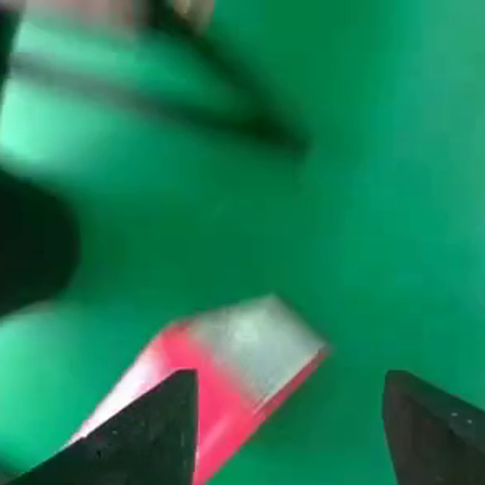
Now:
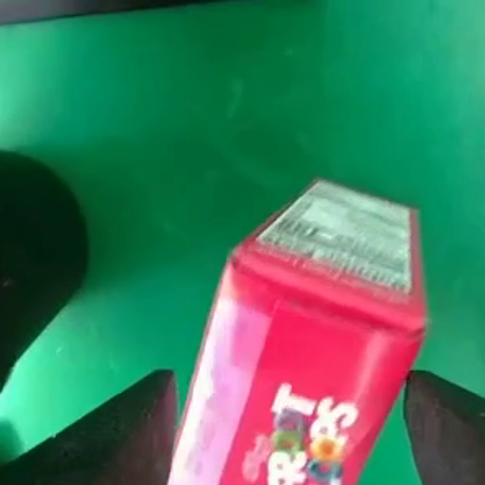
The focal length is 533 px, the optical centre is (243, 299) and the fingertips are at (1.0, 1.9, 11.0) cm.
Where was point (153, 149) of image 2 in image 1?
[149, 219]
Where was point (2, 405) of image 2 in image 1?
out of view
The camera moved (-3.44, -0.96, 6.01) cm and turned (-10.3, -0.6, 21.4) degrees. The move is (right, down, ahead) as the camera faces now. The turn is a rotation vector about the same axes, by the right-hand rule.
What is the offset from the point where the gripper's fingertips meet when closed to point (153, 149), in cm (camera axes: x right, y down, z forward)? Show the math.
Same point in image 1: (149, 219)
Lens distortion: small
With the camera's turn undone = (149, 219) rotated by (10.3, 0.6, -21.4) degrees = (110, 161)
Disparity in x = 110 - 153 = -43 px
Pixels from centre = 110 - 243 = -133 px
Depth = (focal length · move right - pixels from centre · move ahead) / disparity = (533 · (-3.44) - (-133) · 6.01) / (-43) = (-1833.52 - (-799.33)) / (-43) = -1034.19 / (-43) = 24.1 cm
Right of the camera = (x - centre x) · depth / focal length = (153 - 243) · 24.1 / 533 = -4.1 cm
Down from the camera = (y - centre y) · depth / focal length = (149 - 299) · 24.1 / 533 = -6.8 cm
From the fingertips = (right, down, depth) - fingertips = (-4.1, -6.8, 24.1) - (1.0, 1.9, 11.0) = (-5.1, -8.7, 13.1) cm
Between the fingers? no
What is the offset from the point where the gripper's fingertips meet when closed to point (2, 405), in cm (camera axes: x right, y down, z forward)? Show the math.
Same point in image 1: out of view, so can't triangulate
Depth ≈ 30.4 cm
Right of the camera ≈ -13.9 cm
Down from the camera ≈ 6.1 cm
From the fingertips = (right, down, depth) - fingertips = (-13.9, 6.1, 30.4) - (1.0, 1.9, 11.0) = (-14.9, 4.2, 19.4) cm
Between the fingers? no
